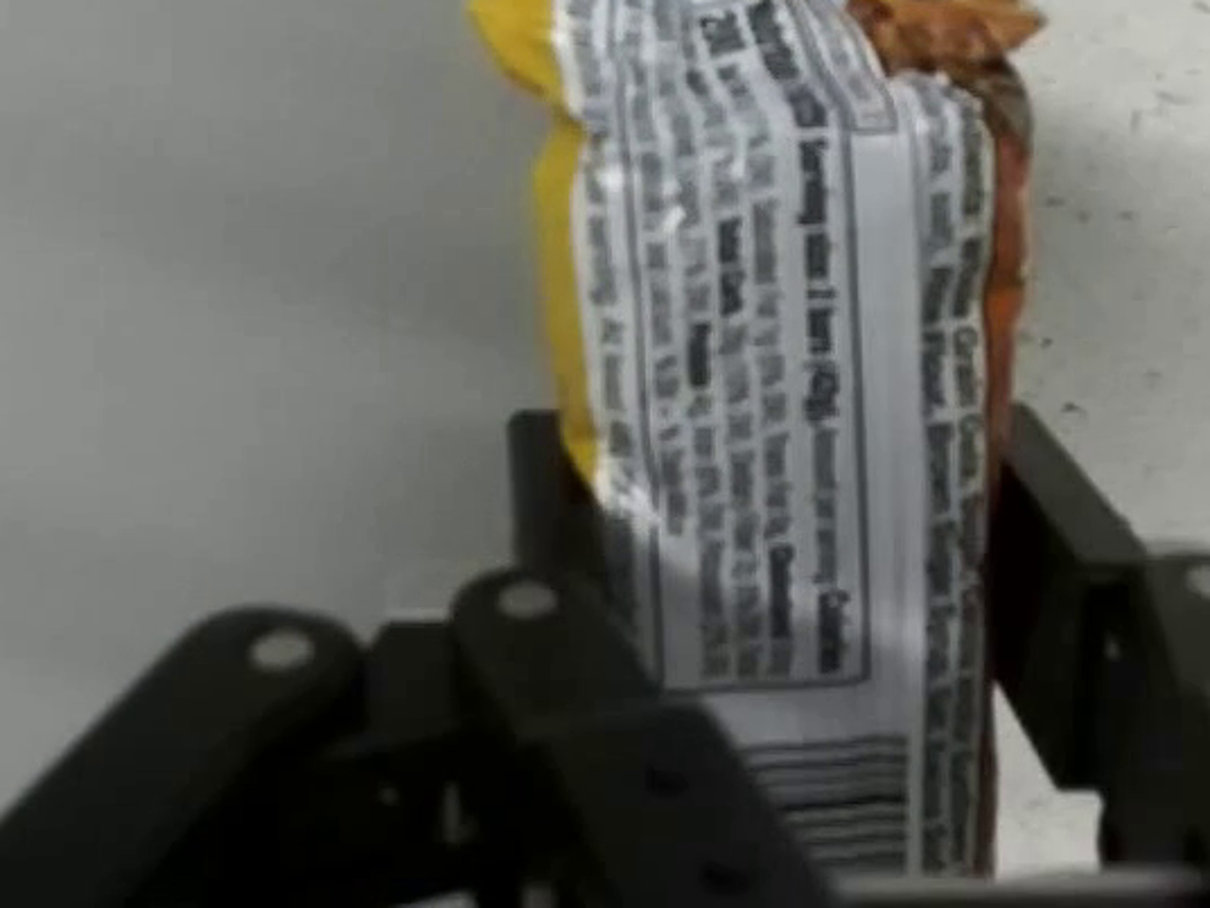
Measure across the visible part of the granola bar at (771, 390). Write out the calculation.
Actual span ~ 4.0 cm
Edge pixels: (555, 384), (1013, 397)
Span in the image = sqrt((1013 - 555)**2 + (397 - 384)**2) = 458 px
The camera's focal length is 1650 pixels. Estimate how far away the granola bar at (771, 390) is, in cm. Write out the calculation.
Distance from the camera = focal length * actual span / span in the image = 1650 * 4.0 / 458 = 14.4 cm
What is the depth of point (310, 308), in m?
0.25
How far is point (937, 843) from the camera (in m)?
0.15
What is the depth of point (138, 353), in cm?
24.8
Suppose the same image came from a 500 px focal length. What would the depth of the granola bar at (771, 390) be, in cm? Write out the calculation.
Distance from the camera = focal length * actual span / span in the image = 500 * 4.0 / 458 = 4.4 cm
